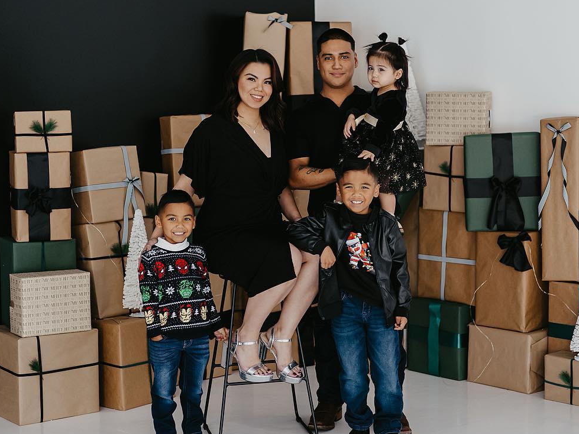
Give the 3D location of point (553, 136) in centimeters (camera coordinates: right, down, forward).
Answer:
(117, -36, 362)

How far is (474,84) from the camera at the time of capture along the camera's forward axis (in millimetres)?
4150

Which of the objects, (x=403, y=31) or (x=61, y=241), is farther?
(x=403, y=31)

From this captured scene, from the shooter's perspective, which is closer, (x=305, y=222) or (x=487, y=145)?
(x=305, y=222)

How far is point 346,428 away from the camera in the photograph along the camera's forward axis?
3277mm

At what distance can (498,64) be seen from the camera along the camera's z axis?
4.03 m

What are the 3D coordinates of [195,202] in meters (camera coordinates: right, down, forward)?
(-0.44, -0.07, 3.86)

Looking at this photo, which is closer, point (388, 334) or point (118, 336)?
point (388, 334)

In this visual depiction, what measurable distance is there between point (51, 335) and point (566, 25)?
2655 mm

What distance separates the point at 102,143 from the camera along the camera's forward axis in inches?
158

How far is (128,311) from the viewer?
148 inches

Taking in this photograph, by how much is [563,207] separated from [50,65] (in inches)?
94.9

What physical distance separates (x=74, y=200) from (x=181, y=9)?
3.98ft

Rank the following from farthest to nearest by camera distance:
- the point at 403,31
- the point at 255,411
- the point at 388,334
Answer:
the point at 403,31 → the point at 255,411 → the point at 388,334

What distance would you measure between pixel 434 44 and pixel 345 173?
1.73m

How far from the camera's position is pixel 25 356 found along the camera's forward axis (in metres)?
3.39

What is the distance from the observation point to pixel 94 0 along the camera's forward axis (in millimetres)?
3972

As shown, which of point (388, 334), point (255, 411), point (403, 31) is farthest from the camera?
point (403, 31)

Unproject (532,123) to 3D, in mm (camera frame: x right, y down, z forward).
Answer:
(1165, -449, 3909)

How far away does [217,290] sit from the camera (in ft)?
13.0

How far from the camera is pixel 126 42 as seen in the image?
13.4 ft

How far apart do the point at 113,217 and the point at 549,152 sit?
1.97 m

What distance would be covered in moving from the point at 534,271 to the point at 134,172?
1.87 meters
